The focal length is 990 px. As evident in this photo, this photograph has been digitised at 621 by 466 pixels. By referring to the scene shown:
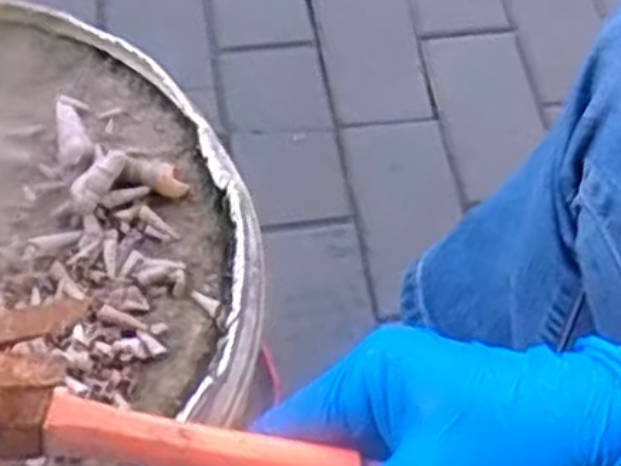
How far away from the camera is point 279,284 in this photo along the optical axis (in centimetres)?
84.5

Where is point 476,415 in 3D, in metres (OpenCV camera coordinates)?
(0.055, 0.060, 0.327)

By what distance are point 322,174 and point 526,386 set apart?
571 mm

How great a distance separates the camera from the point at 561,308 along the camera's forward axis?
0.458 metres

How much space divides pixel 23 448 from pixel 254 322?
134mm

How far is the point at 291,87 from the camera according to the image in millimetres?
939

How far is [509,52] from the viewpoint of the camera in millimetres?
956

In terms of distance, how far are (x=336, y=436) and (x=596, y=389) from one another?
0.093m

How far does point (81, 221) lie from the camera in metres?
0.459

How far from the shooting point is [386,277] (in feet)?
2.755

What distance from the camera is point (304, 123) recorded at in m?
0.920

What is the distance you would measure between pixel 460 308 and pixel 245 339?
17.5cm

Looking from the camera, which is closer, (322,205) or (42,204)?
(42,204)

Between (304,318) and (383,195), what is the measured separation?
132mm

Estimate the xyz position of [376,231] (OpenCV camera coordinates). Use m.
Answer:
(0.057, -0.001, 0.857)

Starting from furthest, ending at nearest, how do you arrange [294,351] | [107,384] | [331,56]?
[331,56] → [294,351] → [107,384]

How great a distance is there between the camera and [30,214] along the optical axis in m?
0.460

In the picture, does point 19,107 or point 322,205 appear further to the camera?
point 322,205

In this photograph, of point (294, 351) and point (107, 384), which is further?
point (294, 351)

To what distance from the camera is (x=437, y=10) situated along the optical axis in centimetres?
98.1

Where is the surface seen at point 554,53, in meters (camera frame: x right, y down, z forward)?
(0.237, -0.174, 0.944)

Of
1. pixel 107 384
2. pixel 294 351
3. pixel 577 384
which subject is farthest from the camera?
pixel 294 351

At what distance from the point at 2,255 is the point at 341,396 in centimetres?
17.9
